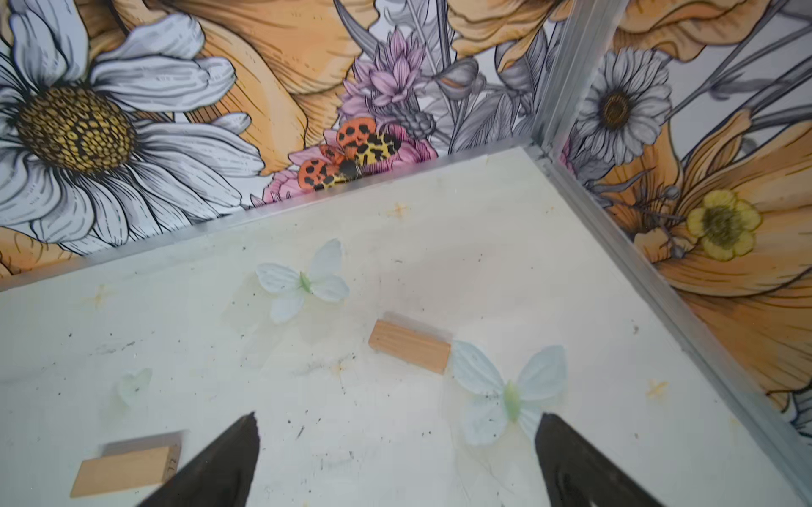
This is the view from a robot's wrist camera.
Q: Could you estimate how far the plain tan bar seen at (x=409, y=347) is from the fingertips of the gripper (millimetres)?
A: ~174 mm
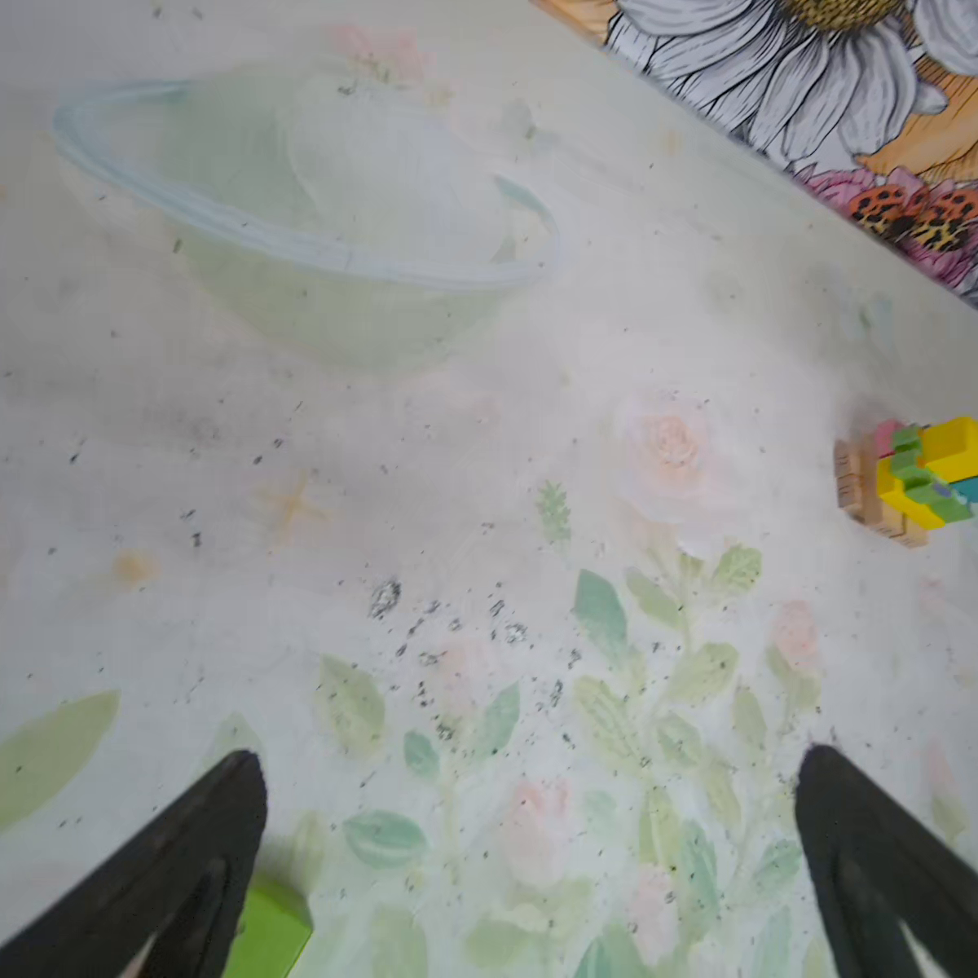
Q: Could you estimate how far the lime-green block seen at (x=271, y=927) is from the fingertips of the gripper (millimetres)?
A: ~162 mm
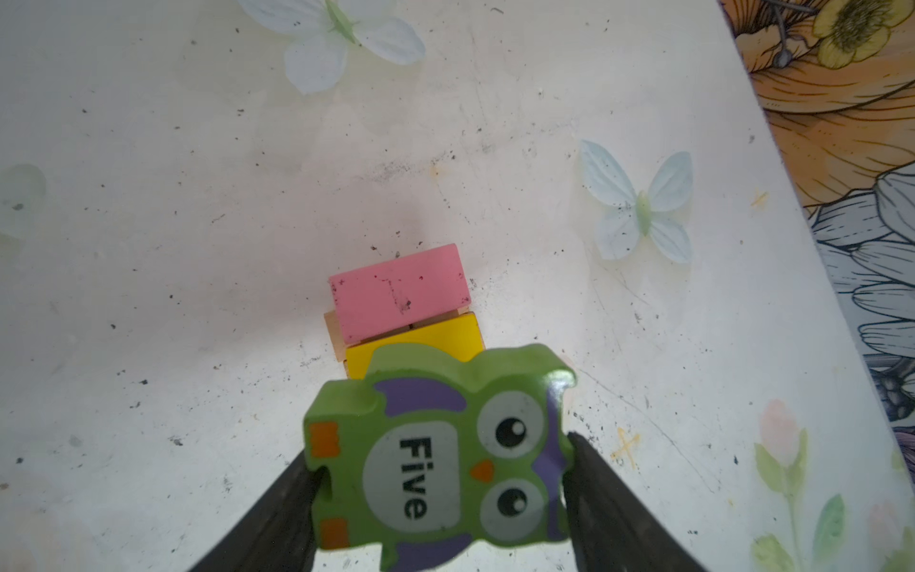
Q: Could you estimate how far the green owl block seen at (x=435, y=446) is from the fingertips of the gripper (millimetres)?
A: ~16 mm
